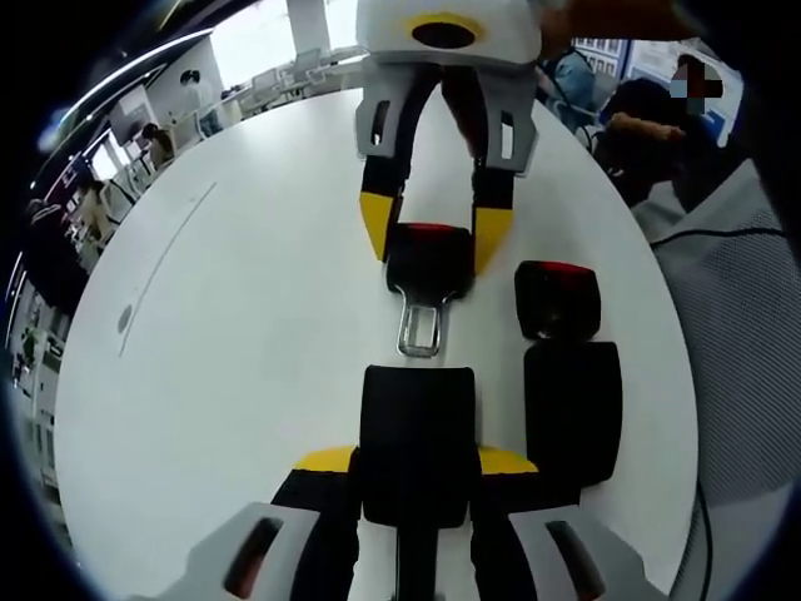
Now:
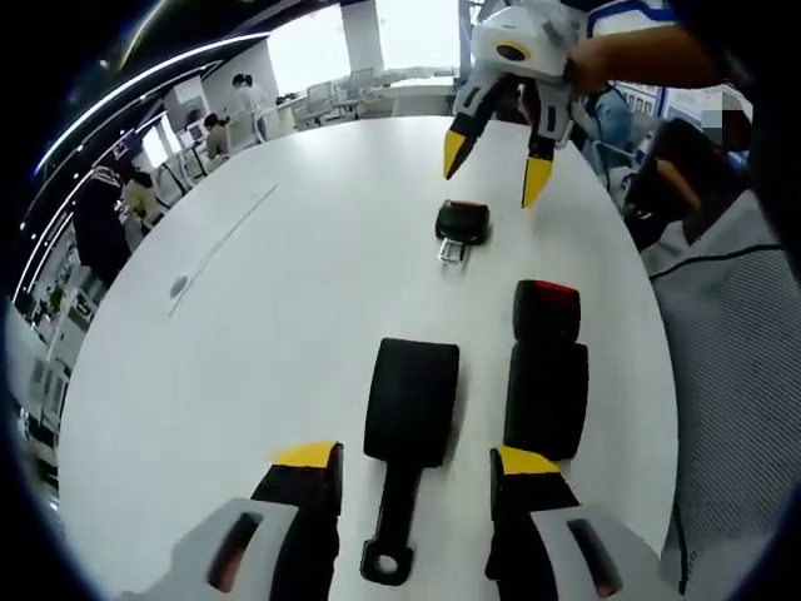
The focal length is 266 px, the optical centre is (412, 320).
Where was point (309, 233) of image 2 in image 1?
[252, 232]
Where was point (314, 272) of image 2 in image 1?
[261, 281]
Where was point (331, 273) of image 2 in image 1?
[280, 280]
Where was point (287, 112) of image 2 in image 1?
[233, 104]
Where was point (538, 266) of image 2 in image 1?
[534, 242]
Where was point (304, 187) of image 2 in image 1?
[246, 179]
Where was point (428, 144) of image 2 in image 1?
hidden
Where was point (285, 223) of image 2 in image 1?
[226, 224]
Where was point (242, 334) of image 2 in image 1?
[190, 373]
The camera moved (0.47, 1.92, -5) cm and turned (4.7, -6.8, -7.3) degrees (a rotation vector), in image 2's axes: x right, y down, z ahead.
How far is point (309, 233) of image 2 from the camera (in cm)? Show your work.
Same point in image 1: (252, 232)
Lens distortion: too large to triangulate
Depth by eye ≈ 28.6 cm
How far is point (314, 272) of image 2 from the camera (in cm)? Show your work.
Same point in image 1: (261, 281)
Lens distortion: too large to triangulate
Depth by eye ≈ 24.9 cm
